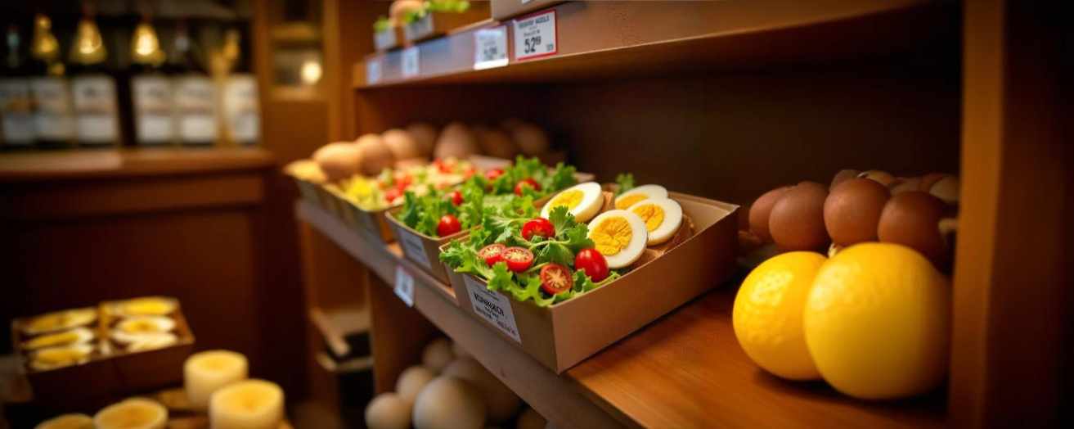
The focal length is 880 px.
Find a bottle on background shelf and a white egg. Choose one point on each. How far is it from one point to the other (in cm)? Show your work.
Bottle on background shelf: at (50, 88), depth ≈ 195.0 cm
White egg: at (577, 201), depth ≈ 76.7 cm
Gap across the image ≈ 115.1 cm
Depth gap = 195.0 − 76.7 = 118.3 cm
Total distance = √(gap across the image² + depth gap²) = √(115.1² + 118.3²) = 165.1 cm
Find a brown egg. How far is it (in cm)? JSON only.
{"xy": [915, 223], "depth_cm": 50.8}
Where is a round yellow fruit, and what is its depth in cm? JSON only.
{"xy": [880, 322], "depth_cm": 47.6}
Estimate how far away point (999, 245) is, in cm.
42.6
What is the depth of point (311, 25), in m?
2.663
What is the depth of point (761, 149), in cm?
85.1
